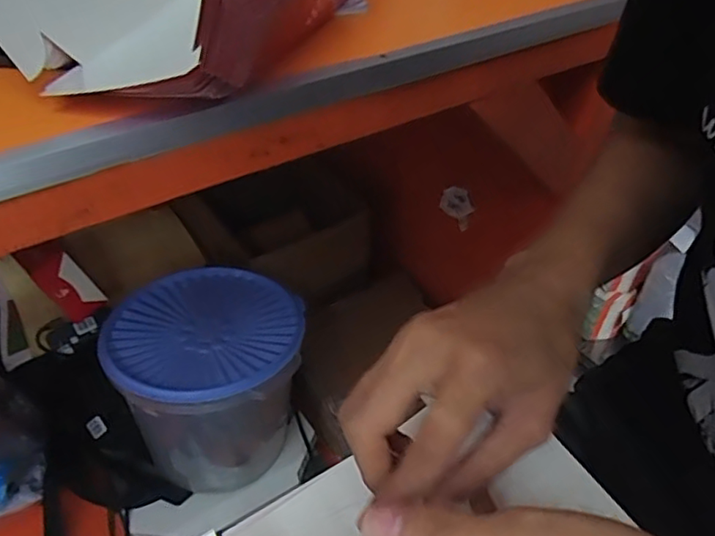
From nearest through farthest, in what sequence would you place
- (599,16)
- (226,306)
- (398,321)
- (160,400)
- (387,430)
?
1. (387,430)
2. (599,16)
3. (160,400)
4. (226,306)
5. (398,321)

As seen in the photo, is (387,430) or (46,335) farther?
(46,335)

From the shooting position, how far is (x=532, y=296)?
0.278 m

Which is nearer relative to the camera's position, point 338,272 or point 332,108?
point 332,108

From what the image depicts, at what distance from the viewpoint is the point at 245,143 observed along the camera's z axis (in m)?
0.376

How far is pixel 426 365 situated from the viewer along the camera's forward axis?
0.246 meters

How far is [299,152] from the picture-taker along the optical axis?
0.406m

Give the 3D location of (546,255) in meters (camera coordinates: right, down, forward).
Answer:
(0.102, -0.007, 0.313)

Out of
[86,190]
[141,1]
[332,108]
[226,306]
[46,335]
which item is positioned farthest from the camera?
[46,335]

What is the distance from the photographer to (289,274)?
0.920 metres

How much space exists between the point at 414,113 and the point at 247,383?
36.6 cm

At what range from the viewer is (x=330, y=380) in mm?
964

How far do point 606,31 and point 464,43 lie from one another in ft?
0.564

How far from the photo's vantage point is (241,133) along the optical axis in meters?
0.369

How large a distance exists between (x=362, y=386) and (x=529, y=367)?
73 mm

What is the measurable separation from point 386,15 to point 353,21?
0.188 feet

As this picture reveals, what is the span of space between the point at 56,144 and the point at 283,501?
24.4 cm

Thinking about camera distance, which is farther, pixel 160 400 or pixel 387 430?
pixel 160 400

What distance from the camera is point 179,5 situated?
2.018ft

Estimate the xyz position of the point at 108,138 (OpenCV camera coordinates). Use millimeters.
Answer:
(-139, -73, 324)

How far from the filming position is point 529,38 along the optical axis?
476mm

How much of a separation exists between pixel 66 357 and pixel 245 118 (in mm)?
691

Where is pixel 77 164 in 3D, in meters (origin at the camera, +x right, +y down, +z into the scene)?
(-0.154, -0.057, 0.320)
